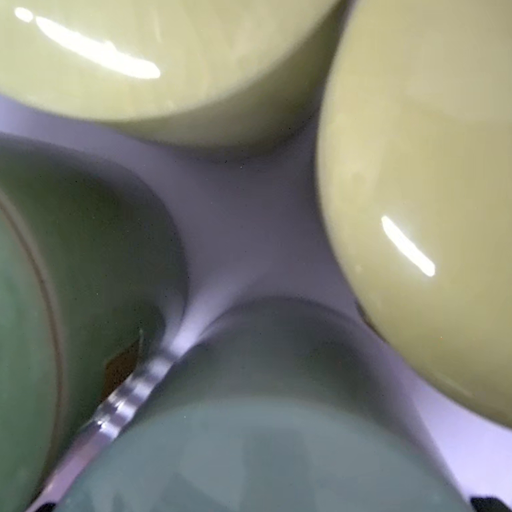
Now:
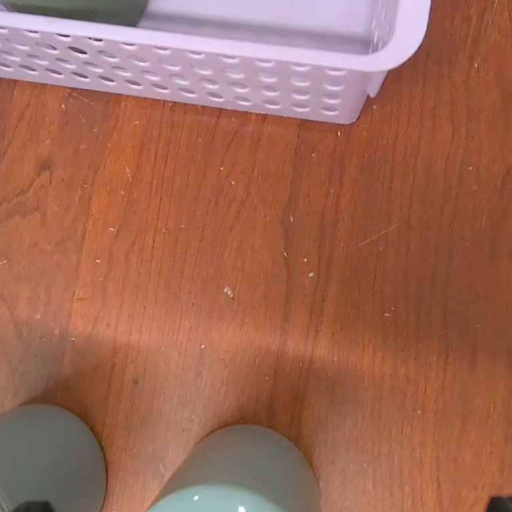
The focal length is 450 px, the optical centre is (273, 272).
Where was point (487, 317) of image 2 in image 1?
out of view
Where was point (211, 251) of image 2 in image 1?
out of view
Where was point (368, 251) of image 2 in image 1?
out of view
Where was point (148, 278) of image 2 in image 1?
out of view
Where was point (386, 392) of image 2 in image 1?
out of view
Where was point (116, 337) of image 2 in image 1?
out of view
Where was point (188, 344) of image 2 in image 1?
out of view
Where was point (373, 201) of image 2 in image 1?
out of view
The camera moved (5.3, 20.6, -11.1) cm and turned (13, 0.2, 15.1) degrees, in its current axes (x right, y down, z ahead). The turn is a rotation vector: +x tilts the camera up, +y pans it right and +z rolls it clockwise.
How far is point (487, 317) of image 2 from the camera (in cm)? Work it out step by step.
Match in image 1: out of view, so can't triangulate
Estimated depth: about 23.2 cm
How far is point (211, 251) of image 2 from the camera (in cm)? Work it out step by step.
Match in image 1: out of view, so can't triangulate
Estimated depth: about 24.4 cm
